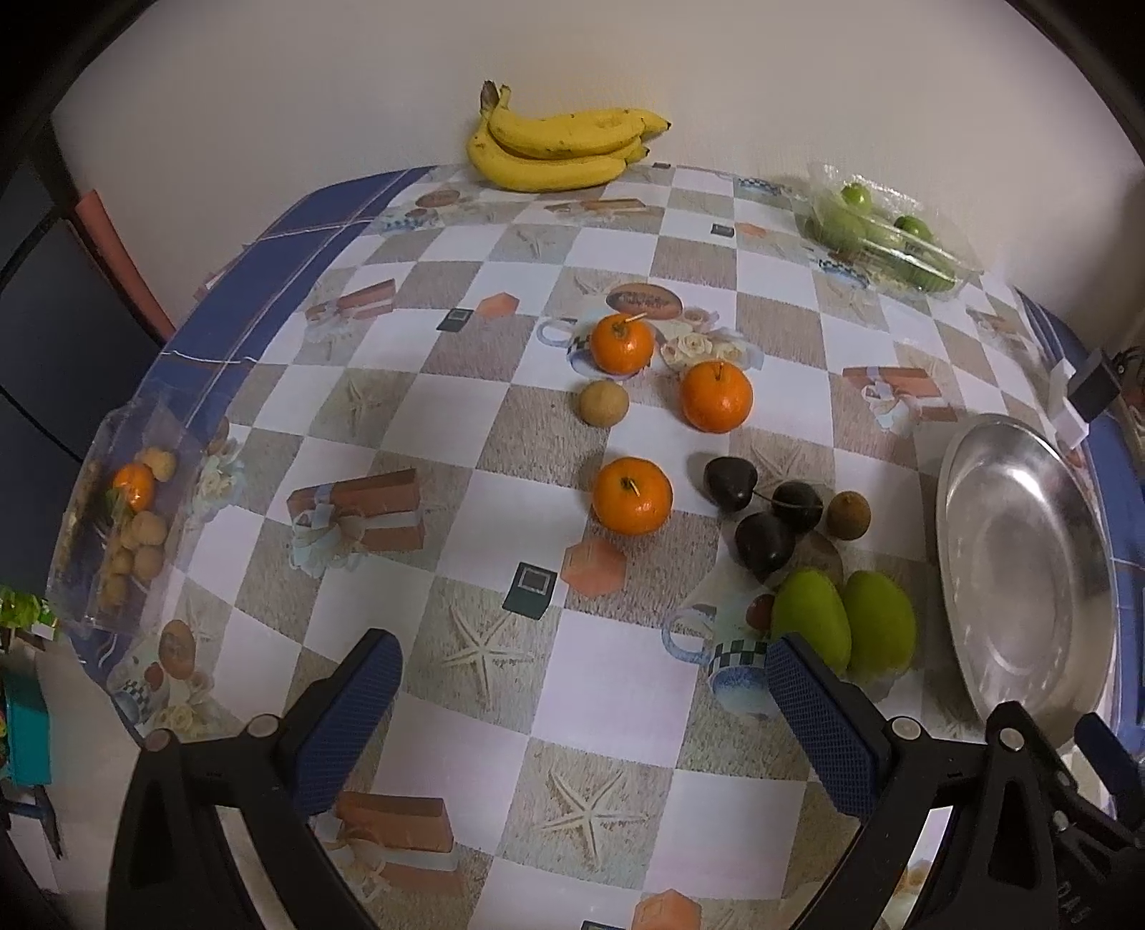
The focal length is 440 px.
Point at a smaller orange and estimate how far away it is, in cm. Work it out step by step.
Location: (622, 343)
Edges: (591, 335), (652, 355)
Size in pixels = sqrt((652 - 591)^2 + (355 - 335)^2) = 64 px
Real size: about 3.6 cm
Depth = focal length * real size / size in pixels = 440 * 3.6 / 64 = 24.8 cm
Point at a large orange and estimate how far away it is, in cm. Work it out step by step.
Location: (630, 492)
Edges: (592, 496), (672, 496)
Size in pixels = 672 - 592 = 80 px
Real size: about 3.6 cm
Depth = focal length * real size / size in pixels = 440 * 3.6 / 80 = 19.8 cm
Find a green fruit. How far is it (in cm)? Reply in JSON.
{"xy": [809, 605], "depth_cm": 16.5}
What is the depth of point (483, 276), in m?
0.307
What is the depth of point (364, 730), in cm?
8.2
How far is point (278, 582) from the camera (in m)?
0.212
